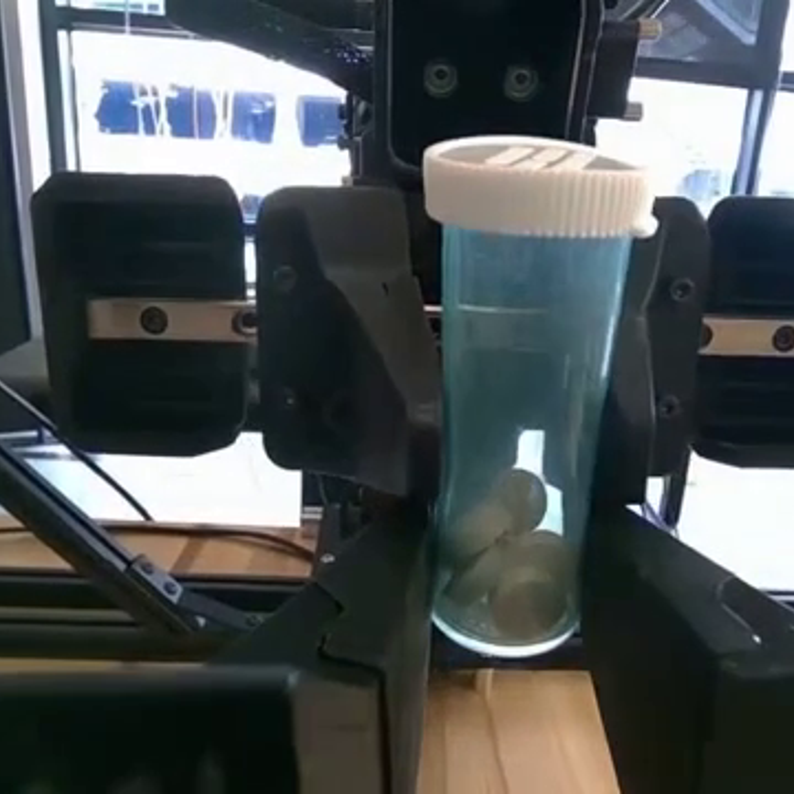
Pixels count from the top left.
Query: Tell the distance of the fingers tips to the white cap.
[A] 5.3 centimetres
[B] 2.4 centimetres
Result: A
